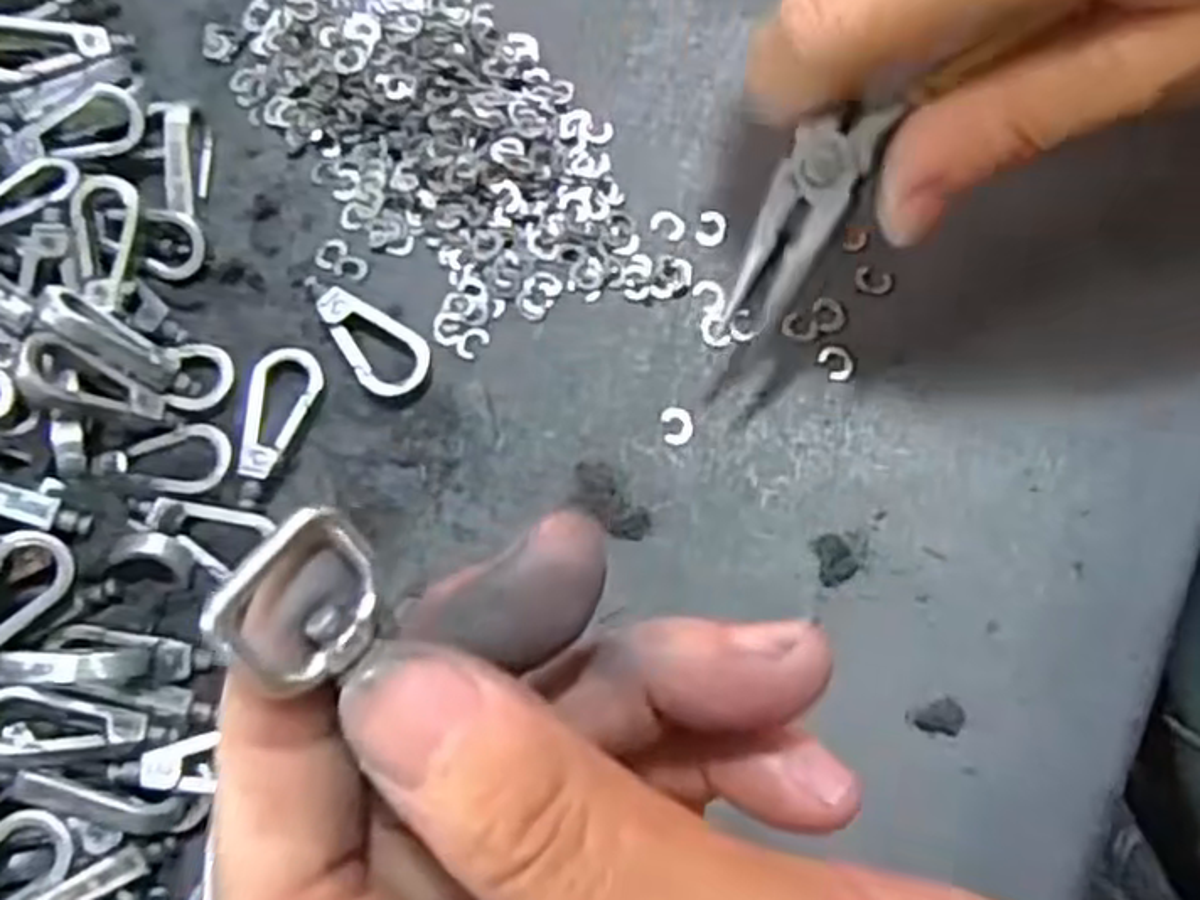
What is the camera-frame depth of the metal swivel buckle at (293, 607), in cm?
12.7
